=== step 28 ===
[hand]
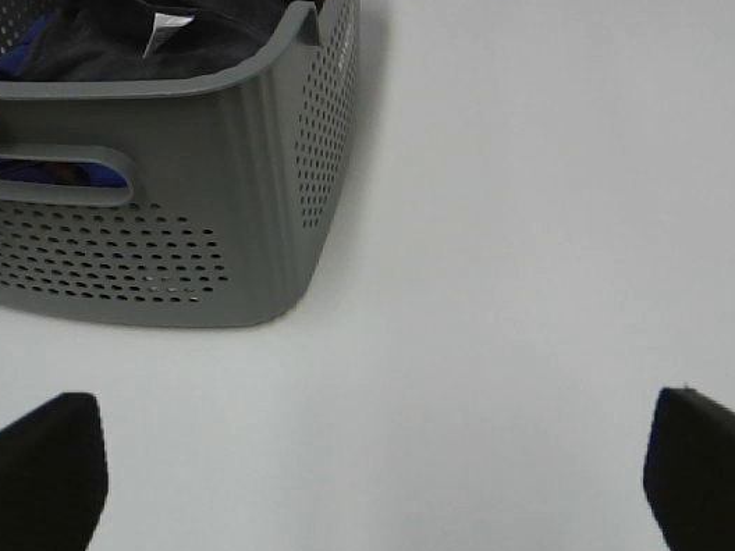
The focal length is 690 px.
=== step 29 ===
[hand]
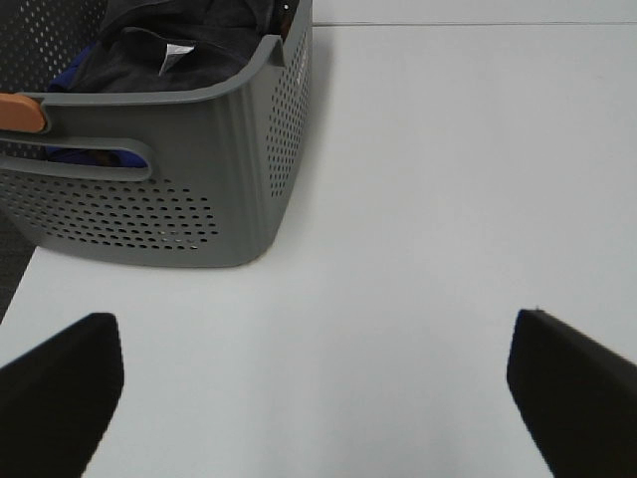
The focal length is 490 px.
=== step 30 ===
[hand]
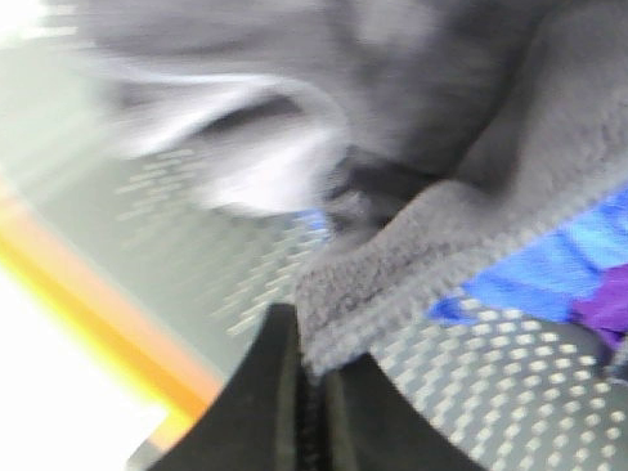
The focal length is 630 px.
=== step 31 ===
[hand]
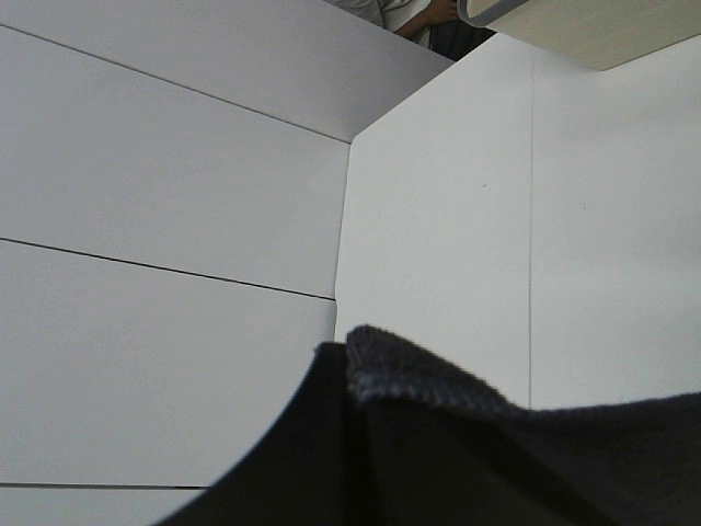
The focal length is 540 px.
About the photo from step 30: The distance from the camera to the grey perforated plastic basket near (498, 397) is 31 centimetres.
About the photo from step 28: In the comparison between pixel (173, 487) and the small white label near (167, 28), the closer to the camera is pixel (173, 487).
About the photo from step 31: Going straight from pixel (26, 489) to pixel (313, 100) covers 102 centimetres.
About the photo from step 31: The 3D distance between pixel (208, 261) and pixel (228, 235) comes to 7 centimetres.
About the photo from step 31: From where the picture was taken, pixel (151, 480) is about 101 centimetres away.
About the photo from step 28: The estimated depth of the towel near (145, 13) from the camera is 45 centimetres.
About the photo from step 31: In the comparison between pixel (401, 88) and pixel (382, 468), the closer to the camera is pixel (382, 468).
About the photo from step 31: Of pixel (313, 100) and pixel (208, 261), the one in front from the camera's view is pixel (208, 261).
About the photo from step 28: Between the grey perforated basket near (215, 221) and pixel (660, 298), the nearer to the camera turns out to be the grey perforated basket near (215, 221).
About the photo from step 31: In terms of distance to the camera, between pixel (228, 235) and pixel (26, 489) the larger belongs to pixel (228, 235).
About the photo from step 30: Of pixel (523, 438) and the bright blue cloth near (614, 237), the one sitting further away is pixel (523, 438).
